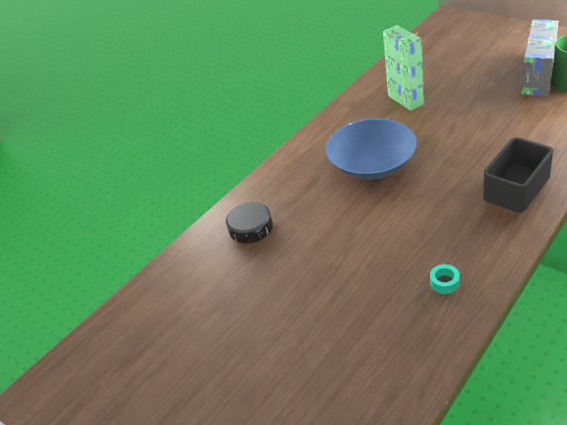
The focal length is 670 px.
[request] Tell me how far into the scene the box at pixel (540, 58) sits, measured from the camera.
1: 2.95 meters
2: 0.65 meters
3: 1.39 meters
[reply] 3
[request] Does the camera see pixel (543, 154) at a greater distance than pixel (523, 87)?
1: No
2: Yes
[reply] 1
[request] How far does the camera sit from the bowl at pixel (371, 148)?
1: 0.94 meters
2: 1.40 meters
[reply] 2
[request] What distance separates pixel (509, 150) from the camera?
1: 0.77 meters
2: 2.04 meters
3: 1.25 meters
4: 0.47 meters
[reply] 3
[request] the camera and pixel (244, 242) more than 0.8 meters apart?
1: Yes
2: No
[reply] 1
